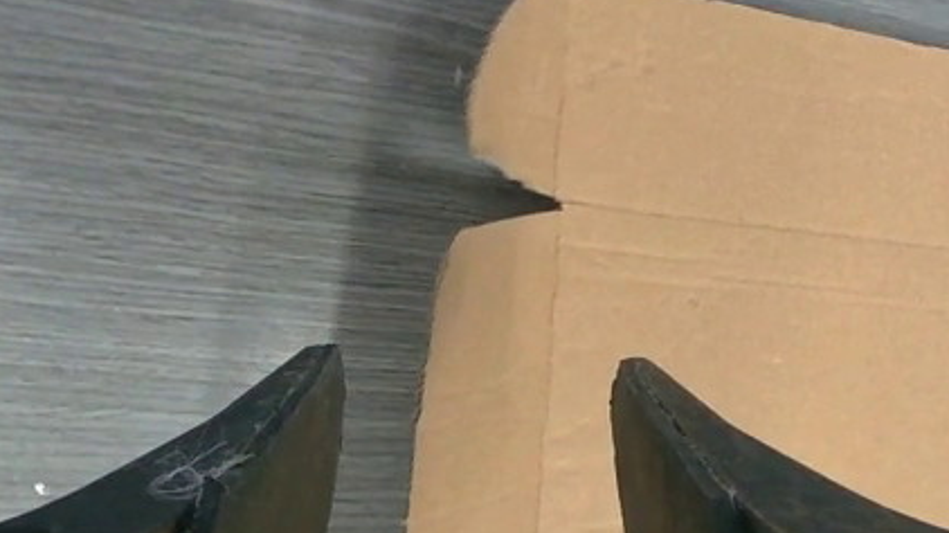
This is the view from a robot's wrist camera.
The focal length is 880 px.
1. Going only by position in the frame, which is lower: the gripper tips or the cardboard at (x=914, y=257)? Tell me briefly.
In the frame, the gripper tips appear lower than the cardboard at (x=914, y=257).
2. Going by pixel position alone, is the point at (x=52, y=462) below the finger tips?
Yes.
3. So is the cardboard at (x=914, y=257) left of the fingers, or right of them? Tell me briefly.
From what I can see, right.
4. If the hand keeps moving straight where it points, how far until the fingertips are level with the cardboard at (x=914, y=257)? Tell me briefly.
Something like 9.9 centimeters.
